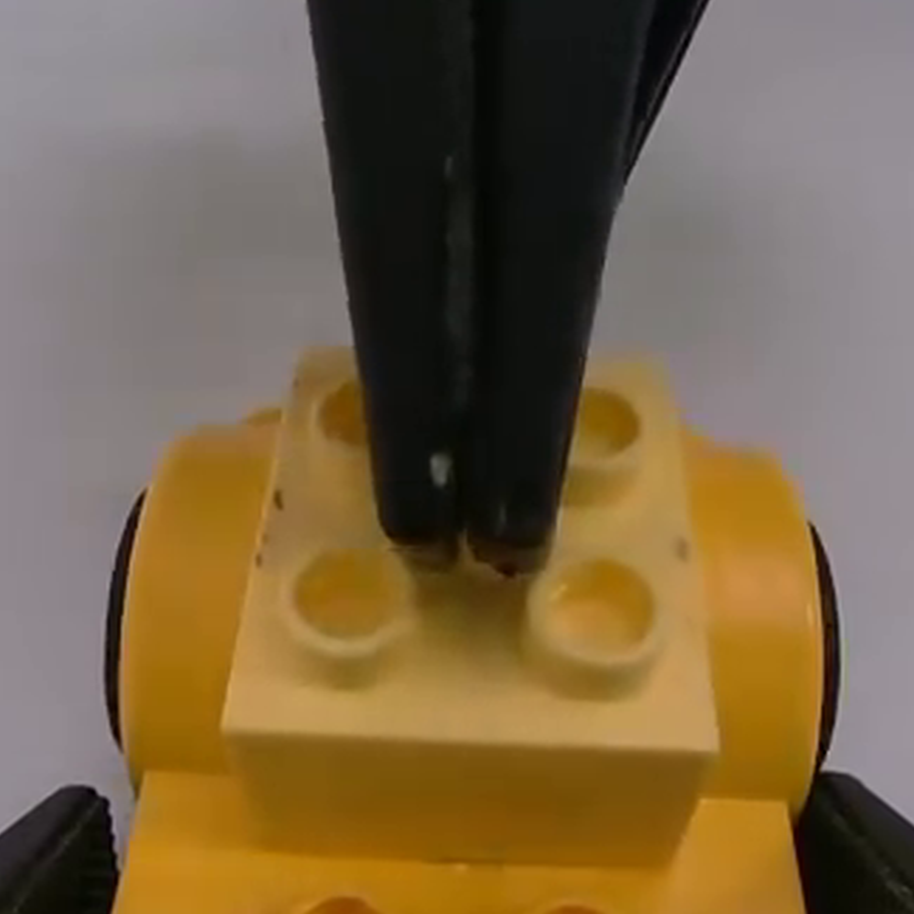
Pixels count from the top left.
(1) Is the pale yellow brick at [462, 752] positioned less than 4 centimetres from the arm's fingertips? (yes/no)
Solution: Yes.
